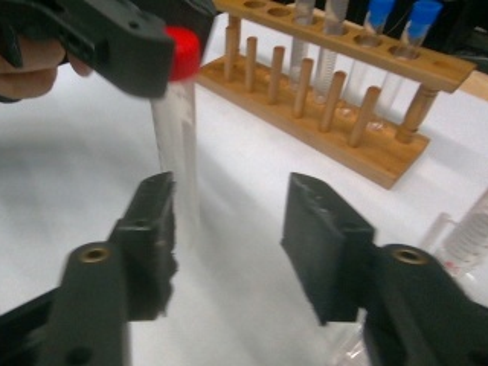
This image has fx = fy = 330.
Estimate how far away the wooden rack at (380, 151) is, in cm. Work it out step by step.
Physical size: about 10.6 cm
Opposite edges: (309, 144), (347, 26)
Size in pixels = sqrt((347 - 309)^2 + (144 - 26)^2) = 124 px
Distance = focal length * physical size / size in pixels = 330 * 10.6 / 124 = 28.2 cm
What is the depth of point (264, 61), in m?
0.42
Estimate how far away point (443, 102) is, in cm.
35.0
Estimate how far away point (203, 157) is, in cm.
30.9
